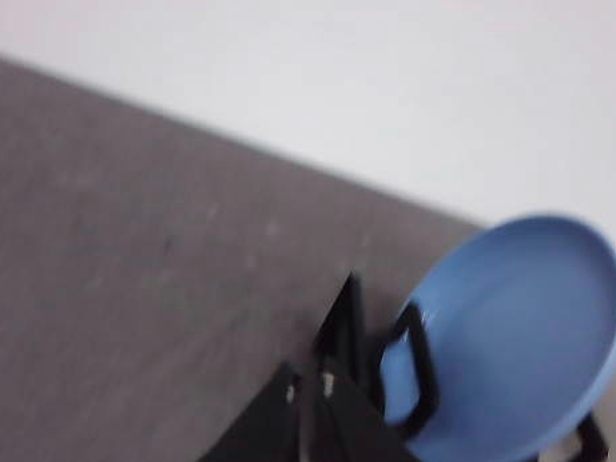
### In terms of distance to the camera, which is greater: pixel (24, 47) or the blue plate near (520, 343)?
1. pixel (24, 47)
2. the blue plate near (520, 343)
1.

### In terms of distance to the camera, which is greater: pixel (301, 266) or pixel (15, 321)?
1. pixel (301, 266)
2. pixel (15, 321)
1.

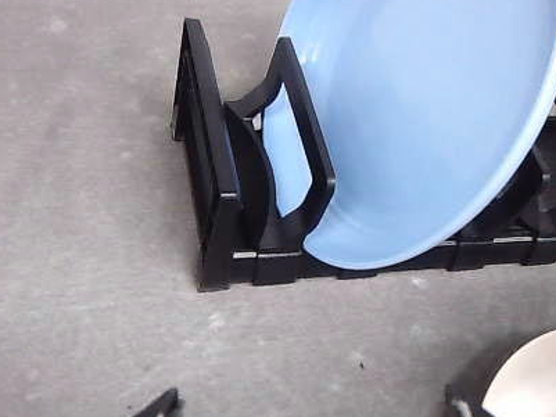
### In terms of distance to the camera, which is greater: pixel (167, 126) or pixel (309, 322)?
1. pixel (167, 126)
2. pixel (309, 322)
1.

